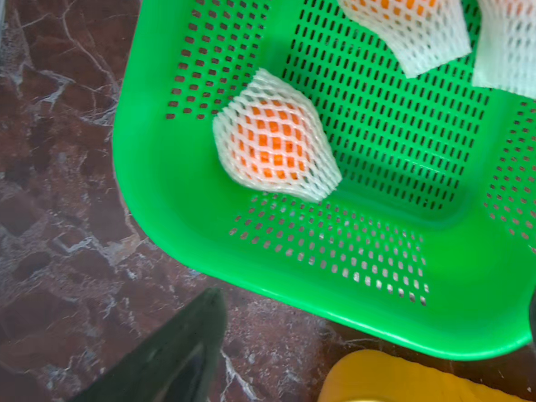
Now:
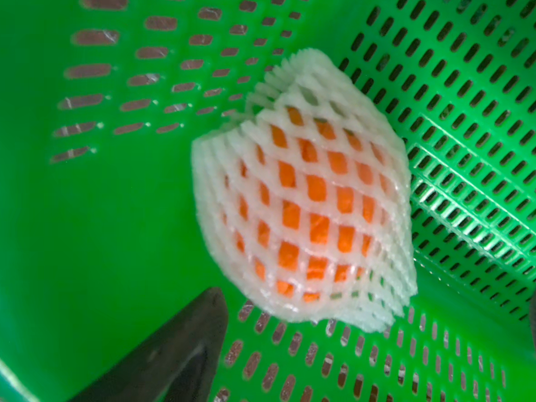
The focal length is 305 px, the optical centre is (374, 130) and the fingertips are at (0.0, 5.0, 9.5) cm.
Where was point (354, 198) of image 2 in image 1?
[278, 126]
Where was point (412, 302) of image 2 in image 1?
[352, 208]
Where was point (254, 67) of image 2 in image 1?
[238, 80]
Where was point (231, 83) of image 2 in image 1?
[228, 89]
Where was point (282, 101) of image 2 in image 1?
[242, 93]
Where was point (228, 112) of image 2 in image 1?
[225, 102]
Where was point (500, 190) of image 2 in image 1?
[383, 125]
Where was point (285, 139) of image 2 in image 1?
[245, 107]
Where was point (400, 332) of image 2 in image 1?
[346, 222]
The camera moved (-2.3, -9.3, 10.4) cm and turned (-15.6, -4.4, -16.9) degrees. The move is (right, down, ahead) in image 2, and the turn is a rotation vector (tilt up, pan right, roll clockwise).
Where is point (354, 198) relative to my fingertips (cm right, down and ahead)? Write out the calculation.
In image 1: (278, 126)
Lens distortion: small
With the camera's turn undone = (278, 126) rotated by (15.6, 4.4, 16.9) degrees = (317, 17)
Parallax in y = 17 − 198 = -181 px
Pixels from centre = 17 − 130 = -113 px
Depth = (focal length × move down − pixels from centre × move ahead) ÷ parallax = (305 × (-9.3) − (-113) × 10.4) ÷ (-181) = (-2836.5 − (-1175.2)) ÷ (-181) = -1661.3 ÷ (-181) = 9.2 cm
Right of the camera = (x − centre x) × depth ÷ focal length = (354 − 374) × 9.2 ÷ 305 = -0.6 cm
Down from the camera = (y − centre y) × depth ÷ focal length = (198 − 130) × 9.2 ÷ 305 = 2.1 cm
Offset = (right, down, depth) − fingertips = (-0.6, 2.1, 9.2) − (0.0, 5.0, 9.5) = (-0.6, -2.9, -0.3) cm
Between the fingers? no
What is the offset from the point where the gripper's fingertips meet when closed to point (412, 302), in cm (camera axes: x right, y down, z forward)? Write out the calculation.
In image 1: (352, 208)
Lens distortion: small
With the camera's turn undone = (352, 208) rotated by (15.6, 4.4, 16.9) degrees = (367, 118)
Parallax in y = 118 − 302 = -184 px
Pixels from centre = 118 − 130 = -12 px
Depth = (focal length × move down − pixels from centre × move ahead) ÷ parallax = (305 × (-9.3) − (-12) × 10.4) ÷ (-184) = (-2836.5 − (-124.8)) ÷ (-184) = -2711.7 ÷ (-184) = 14.7 cm
Right of the camera ≈ 1.8 cm
Down from the camera ≈ 7.7 cm
Offset = (right, down, depth) − fingertips = (1.8, 7.7, 14.7) − (0.0, 5.0, 9.5) = (1.8, 2.7, 5.2) cm
Between the fingers? no
